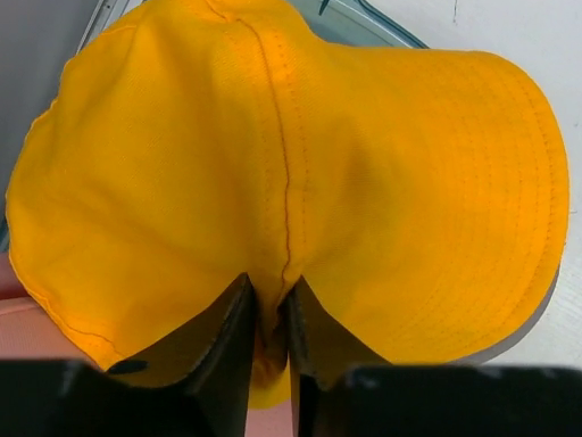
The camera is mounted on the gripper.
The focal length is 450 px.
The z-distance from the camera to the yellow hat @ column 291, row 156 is 13.5 cm.
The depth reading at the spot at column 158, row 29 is 15.7 cm.
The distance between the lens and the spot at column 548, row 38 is 32.4 cm.
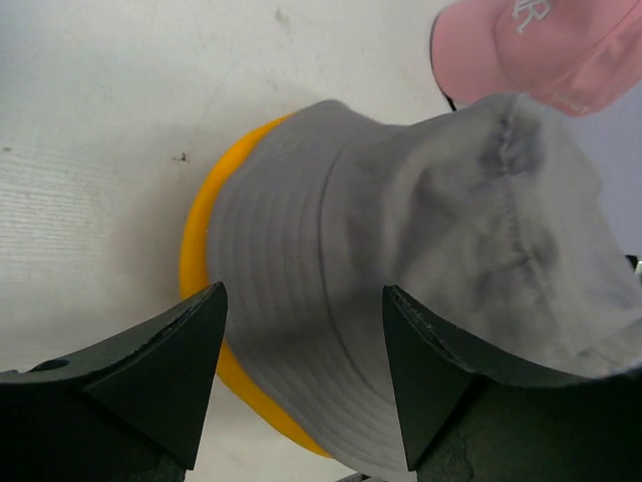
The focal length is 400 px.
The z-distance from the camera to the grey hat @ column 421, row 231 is 15.0 cm.
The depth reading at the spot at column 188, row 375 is 10.5 cm.
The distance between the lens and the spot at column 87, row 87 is 25.9 cm.
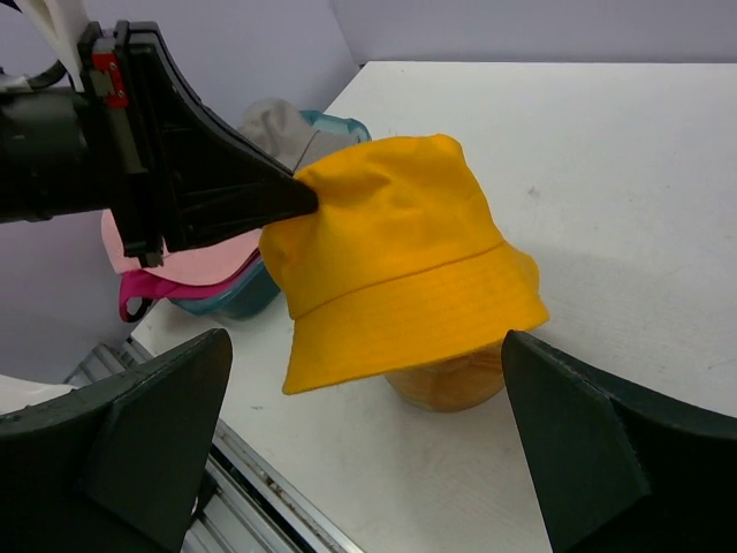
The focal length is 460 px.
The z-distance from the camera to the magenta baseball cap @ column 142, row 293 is 58.6 cm.
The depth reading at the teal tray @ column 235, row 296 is 57.2 cm.
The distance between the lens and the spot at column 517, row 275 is 25.9 cm.
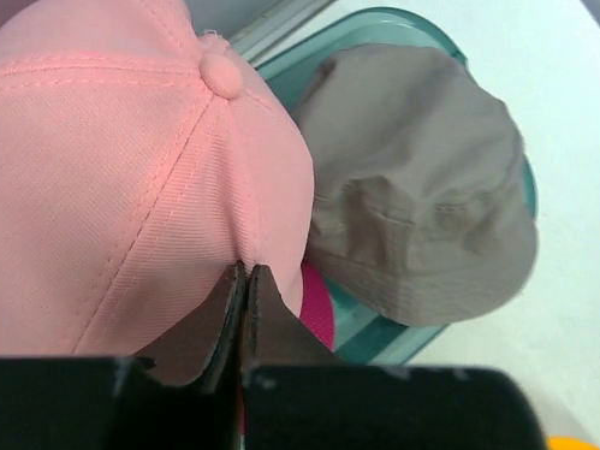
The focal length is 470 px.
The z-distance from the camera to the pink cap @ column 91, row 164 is 11.9 cm.
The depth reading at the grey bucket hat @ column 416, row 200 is 28.6 cm.
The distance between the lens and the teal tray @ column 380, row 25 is 39.0 cm.
